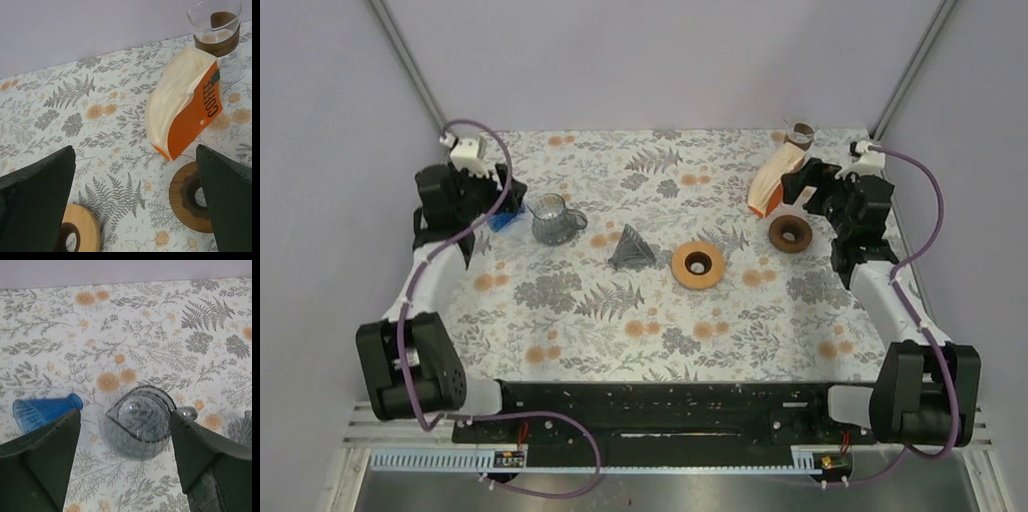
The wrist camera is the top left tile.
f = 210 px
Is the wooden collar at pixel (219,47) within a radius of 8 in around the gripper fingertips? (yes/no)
No.

